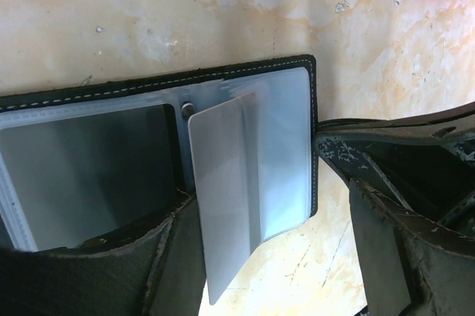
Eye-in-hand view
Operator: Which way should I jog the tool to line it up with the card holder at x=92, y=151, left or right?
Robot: Left
